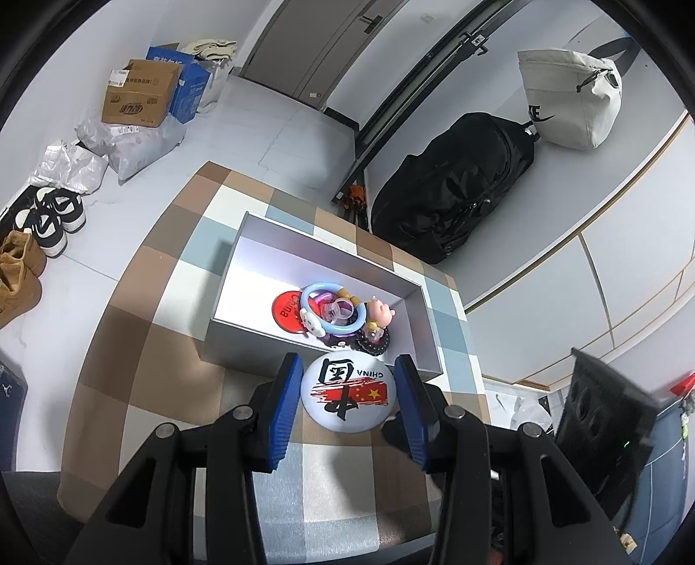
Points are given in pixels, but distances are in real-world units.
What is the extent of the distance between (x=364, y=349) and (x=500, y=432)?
17.8 cm

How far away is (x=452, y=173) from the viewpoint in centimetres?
47.5

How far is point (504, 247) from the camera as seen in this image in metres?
0.490

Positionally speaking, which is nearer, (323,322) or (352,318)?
(323,322)

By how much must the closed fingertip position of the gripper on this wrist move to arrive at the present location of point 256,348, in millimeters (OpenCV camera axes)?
(-53, -4, 21)

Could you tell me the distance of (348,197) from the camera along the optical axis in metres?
1.156

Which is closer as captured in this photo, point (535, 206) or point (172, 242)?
point (172, 242)

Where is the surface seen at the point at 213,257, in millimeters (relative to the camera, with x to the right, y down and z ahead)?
(-118, -35, 216)

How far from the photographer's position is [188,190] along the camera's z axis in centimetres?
23.5

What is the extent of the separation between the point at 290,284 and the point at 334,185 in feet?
3.916

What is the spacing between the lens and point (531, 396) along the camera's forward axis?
4.277 feet

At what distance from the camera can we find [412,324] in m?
0.256

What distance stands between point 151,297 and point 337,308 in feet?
0.524

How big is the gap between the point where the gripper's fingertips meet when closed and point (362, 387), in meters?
0.024

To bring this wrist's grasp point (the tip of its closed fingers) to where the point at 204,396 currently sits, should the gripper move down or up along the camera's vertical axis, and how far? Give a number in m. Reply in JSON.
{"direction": "down", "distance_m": 0.033}

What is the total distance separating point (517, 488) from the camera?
47 mm

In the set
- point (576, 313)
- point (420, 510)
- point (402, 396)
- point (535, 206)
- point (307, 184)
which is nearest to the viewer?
point (402, 396)

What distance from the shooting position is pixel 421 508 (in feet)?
0.605

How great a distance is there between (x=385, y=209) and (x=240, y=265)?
497 millimetres

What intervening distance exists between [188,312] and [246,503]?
0.555 ft

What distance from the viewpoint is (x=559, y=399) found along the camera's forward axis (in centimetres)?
128.8

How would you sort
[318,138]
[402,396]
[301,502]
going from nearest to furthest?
[402,396]
[301,502]
[318,138]

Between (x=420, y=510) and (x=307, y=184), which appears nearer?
(x=420, y=510)

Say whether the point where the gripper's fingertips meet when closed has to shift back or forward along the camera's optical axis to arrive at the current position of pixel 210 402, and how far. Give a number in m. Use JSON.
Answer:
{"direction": "forward", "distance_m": 0.023}

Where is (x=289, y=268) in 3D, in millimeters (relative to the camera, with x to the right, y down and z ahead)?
(-50, -25, 234)

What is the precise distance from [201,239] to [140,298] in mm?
83

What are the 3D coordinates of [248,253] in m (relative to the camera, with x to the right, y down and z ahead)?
(-0.083, -0.037, 0.214)
